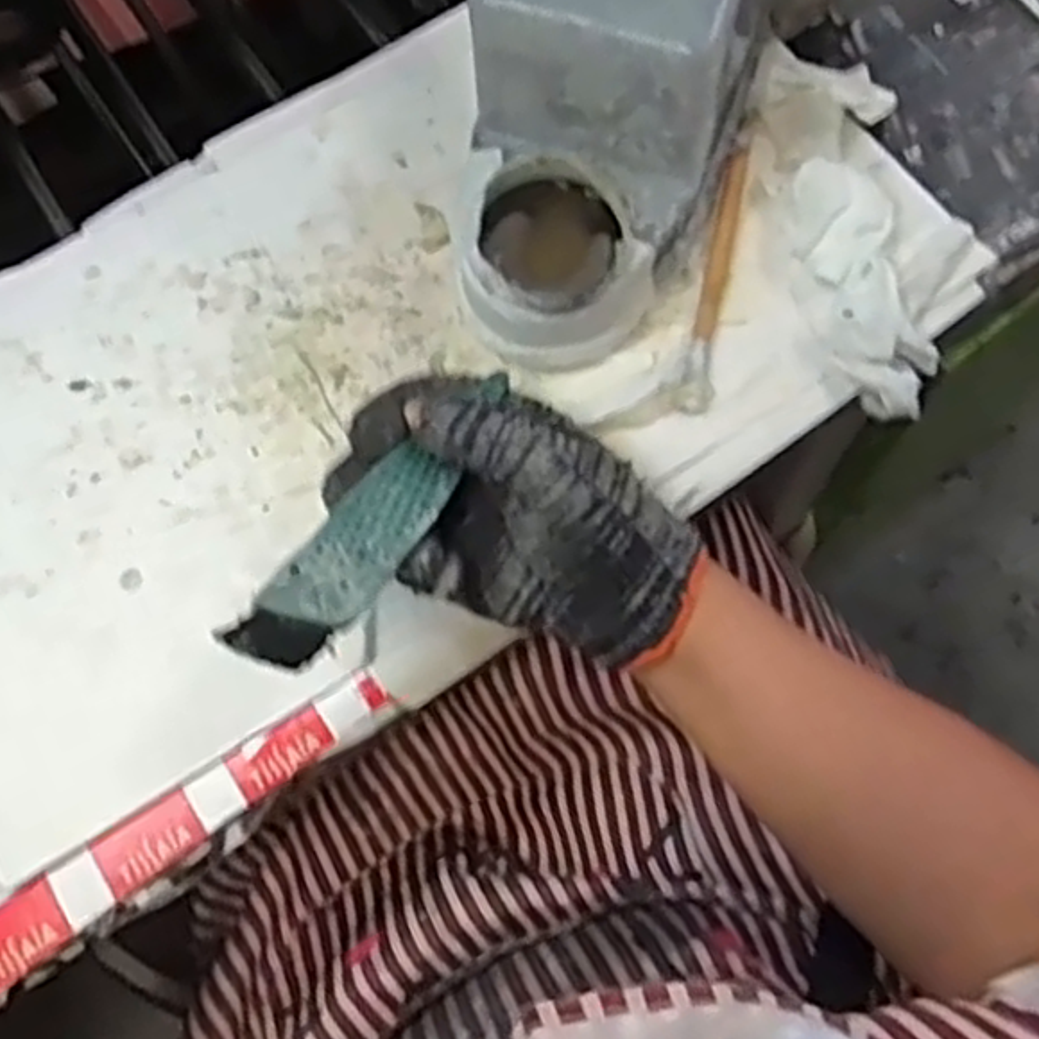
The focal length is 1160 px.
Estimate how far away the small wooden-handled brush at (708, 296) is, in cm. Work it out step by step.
Opposite edges: (737, 147), (689, 413)
True span across the view ≈ 11.8 cm
Apparent span = √((737 - 689)² + (413 - 147)²) = 270 px
Distance = focal length × true span / apparent span = 1160 × 11.8 / 270 = 50.7 cm
